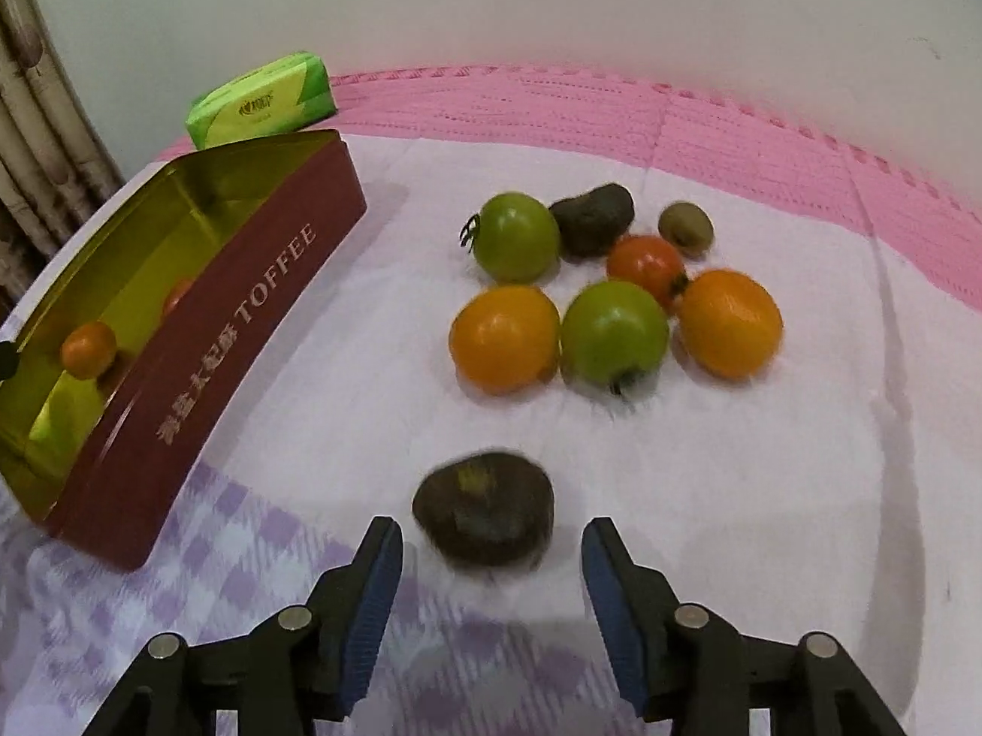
The 3D distance between the red tomato at (646, 263) and the kiwi at (686, 226) comes to 4.2 cm.
Width-wise, the dark brown fruit comes in at 3.8 cm.
